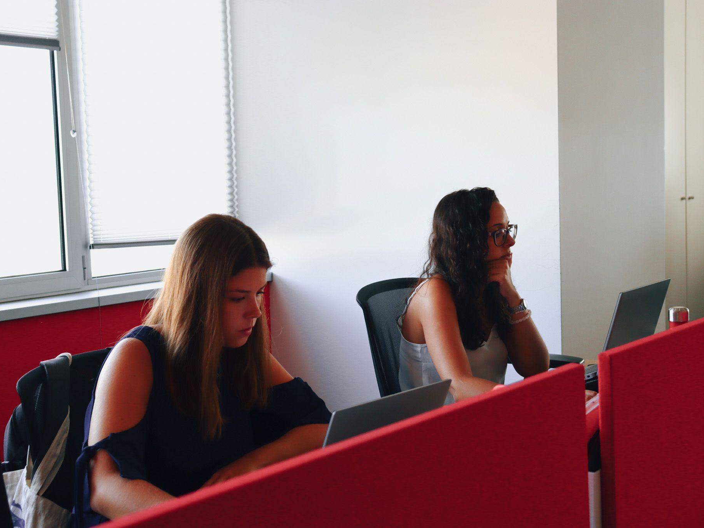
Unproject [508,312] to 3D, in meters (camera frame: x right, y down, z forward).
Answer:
(0.51, 0.16, 2.02)

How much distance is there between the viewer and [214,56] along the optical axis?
334cm

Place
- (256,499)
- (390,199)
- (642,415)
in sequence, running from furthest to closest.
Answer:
(390,199)
(642,415)
(256,499)

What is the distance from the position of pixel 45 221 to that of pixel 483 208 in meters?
1.99

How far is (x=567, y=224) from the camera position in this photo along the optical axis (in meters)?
2.41

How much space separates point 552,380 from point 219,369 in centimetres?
87

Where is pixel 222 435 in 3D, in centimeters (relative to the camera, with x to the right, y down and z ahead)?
(-29, 38, 139)

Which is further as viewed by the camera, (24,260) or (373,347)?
(24,260)

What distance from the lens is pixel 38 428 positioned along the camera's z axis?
4.06 ft

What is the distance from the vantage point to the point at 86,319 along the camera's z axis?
2715 mm

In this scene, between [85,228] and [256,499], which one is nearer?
[256,499]

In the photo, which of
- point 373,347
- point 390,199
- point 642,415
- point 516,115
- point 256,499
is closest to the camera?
point 256,499

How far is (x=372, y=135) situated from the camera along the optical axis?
2947mm

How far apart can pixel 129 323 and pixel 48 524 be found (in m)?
1.76

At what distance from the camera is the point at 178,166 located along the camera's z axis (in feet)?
10.7

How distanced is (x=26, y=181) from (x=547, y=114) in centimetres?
218

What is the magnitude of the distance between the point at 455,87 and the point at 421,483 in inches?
86.0

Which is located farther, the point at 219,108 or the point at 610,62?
the point at 219,108

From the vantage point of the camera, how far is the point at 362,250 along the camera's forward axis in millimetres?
3037

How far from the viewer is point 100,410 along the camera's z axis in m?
1.16

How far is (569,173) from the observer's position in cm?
239

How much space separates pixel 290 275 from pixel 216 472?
2.14 meters

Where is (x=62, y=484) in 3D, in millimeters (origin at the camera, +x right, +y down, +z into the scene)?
(-578, 439, 1251)
